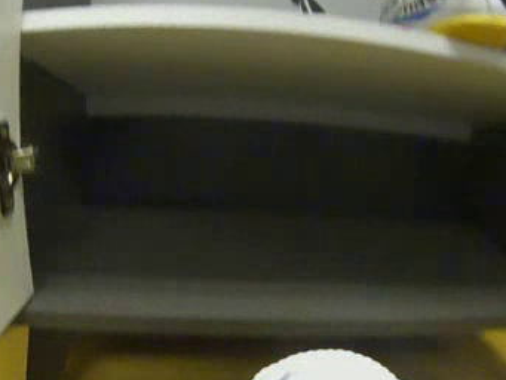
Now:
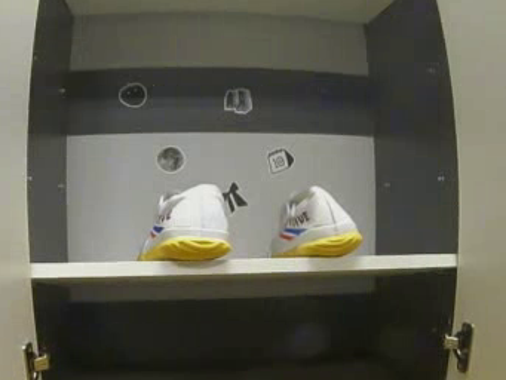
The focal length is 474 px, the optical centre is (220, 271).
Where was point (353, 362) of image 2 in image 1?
[444, 230]
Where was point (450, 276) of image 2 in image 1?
out of view
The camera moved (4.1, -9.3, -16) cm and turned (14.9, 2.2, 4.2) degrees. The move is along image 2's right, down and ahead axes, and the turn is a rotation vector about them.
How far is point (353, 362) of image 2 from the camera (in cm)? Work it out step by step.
Same point in image 1: (444, 230)
Lens distortion: too large to triangulate
Depth by eye ≈ 66.9 cm
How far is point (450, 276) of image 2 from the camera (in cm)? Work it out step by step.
Same point in image 1: out of view, so can't triangulate
Depth by eye ≈ 48.1 cm
